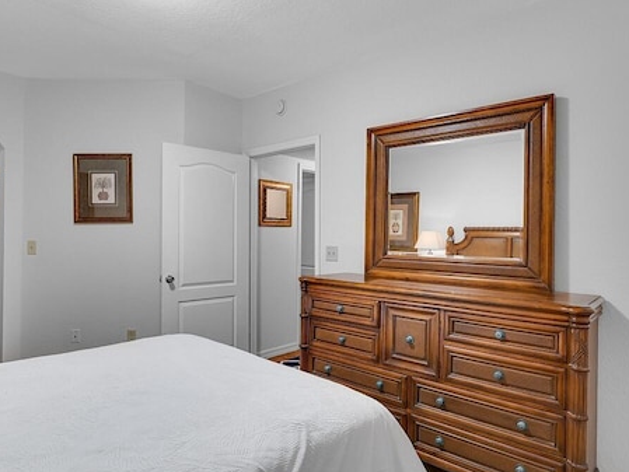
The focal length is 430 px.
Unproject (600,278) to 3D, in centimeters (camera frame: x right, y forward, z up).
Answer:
(139, 212, -21)

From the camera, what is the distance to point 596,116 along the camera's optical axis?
215 centimetres

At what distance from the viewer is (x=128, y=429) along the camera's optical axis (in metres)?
1.19

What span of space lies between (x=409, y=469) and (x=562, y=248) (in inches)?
55.8

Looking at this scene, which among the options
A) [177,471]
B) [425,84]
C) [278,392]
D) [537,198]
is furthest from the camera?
[425,84]

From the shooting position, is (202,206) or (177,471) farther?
(202,206)

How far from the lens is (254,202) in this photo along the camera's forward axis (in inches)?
160

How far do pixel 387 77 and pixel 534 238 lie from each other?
1451mm

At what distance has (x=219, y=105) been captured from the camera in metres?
3.95

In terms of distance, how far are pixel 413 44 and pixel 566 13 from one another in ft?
2.85

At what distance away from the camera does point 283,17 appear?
2.56 m

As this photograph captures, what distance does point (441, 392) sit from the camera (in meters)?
2.12

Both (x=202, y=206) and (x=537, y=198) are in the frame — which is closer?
(x=537, y=198)

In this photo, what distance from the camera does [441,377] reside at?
6.96ft

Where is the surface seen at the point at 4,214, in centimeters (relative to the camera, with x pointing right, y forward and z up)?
(-249, 348, 17)

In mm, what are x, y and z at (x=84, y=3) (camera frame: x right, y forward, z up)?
(-1263, 2418, 1274)

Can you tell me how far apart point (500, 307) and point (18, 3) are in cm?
299

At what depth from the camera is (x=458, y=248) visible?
8.38 ft

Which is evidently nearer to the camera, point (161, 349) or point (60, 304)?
point (161, 349)

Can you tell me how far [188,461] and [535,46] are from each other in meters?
2.52

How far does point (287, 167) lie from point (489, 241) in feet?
8.77

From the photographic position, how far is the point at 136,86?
3677 millimetres

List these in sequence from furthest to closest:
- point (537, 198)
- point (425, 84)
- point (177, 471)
point (425, 84), point (537, 198), point (177, 471)
